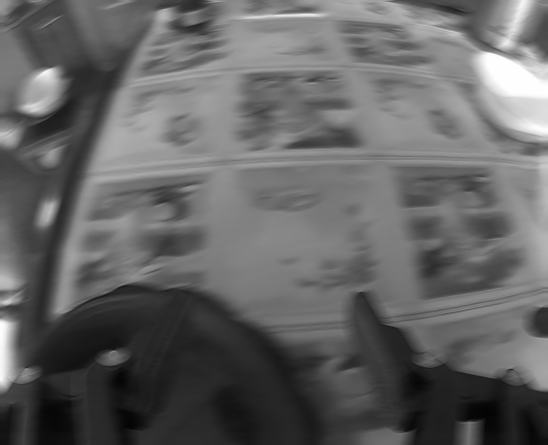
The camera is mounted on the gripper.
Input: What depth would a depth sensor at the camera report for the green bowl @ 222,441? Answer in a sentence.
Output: The green bowl @ 222,441 has a depth from the camera of 0.170 m.
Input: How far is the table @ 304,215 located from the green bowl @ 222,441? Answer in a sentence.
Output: In the real scene, the table @ 304,215 and the green bowl @ 222,441 are separated by 0.182 m, point to point.
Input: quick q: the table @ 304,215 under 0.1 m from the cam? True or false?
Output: false
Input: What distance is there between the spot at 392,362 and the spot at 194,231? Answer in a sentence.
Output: In the real scene, the spot at 392,362 and the spot at 194,231 are separated by 0.205 m, point to point.
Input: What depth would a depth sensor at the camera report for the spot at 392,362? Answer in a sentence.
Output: The range from the camera to the spot at 392,362 is 0.074 m.
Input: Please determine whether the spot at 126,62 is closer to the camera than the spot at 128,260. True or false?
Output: false
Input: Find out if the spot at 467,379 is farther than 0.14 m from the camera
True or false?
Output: false
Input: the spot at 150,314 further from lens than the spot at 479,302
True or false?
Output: false
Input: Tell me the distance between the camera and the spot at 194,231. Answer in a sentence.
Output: The z-distance from the camera to the spot at 194,231 is 0.253 m.
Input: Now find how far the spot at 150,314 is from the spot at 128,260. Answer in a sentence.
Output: Measured point to point, the spot at 128,260 and the spot at 150,314 are 0.103 m apart.
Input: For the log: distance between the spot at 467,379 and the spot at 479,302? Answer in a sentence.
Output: The spot at 467,379 and the spot at 479,302 sit about 0.190 m from each other.
